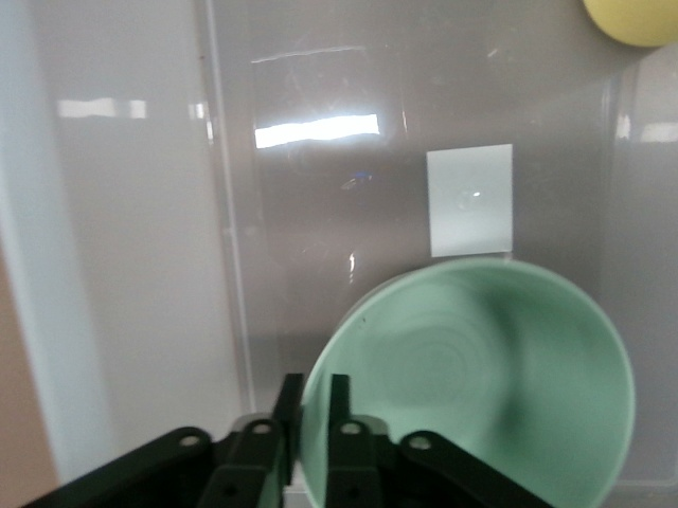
Estimate the distance between the camera and point (207, 211). No need to be exact. Don't use digits. One hundred eighty-two millimetres
Let me know the depth of point (308, 97). No need to be exact. Don't use digits. One hundred seventy-one millimetres
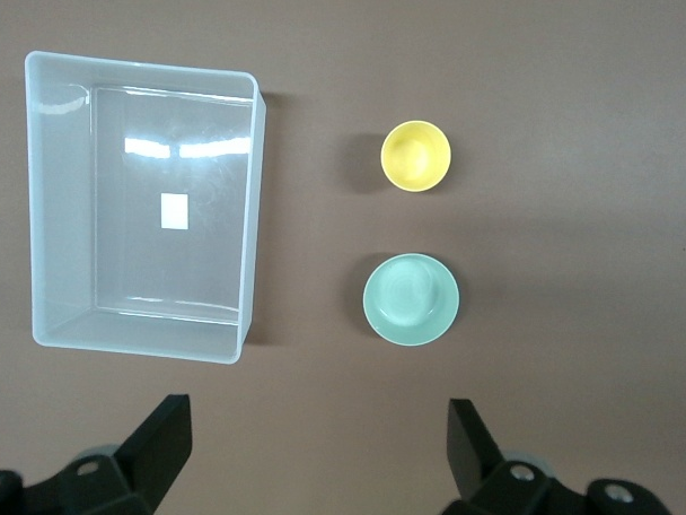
Estimate the distance between the camera and point (677, 258). No need to be exact. Don't use digits. Five hundred eighty millimetres
Let me know the depth of point (402, 211). No need to be exact. Don't use digits. Five hundred seventy-five millimetres
